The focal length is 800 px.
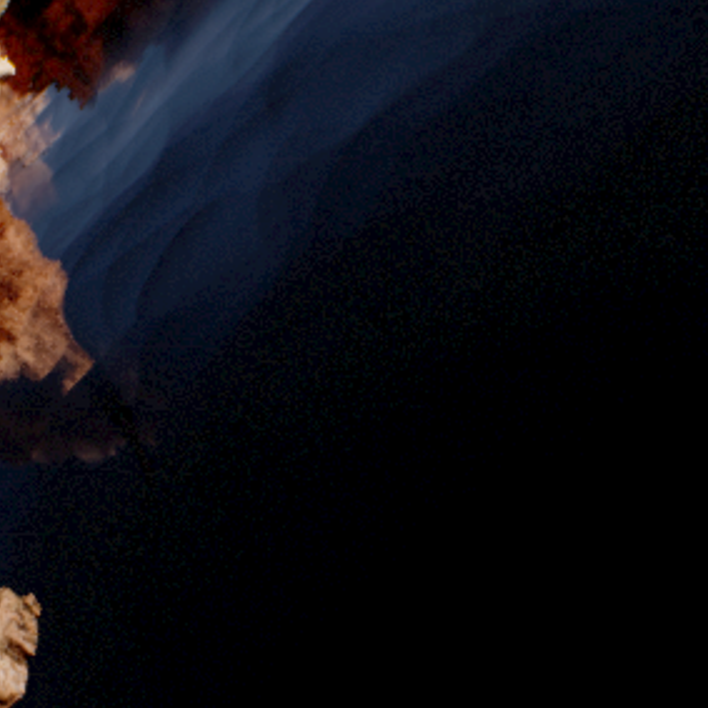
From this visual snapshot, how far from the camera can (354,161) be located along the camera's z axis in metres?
14.8

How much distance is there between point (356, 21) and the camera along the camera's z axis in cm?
1801

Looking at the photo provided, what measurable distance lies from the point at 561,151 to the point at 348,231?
3212mm

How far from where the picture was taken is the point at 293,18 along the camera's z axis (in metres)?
19.9

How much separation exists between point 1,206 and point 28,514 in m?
14.1

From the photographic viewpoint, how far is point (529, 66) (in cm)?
1378

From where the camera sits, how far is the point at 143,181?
19.4 meters

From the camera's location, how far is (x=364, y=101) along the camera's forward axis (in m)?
15.9

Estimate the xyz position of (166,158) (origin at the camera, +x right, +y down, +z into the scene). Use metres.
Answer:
(-4.48, -4.38, 19.42)

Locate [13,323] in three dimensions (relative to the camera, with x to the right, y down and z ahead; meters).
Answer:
(-8.33, -0.76, 18.96)

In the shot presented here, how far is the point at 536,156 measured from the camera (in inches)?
487

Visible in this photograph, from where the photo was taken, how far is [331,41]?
1810 cm

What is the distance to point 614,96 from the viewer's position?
1231 cm

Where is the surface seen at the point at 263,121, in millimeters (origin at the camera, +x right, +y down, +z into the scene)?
(-2017, -4583, 17714)
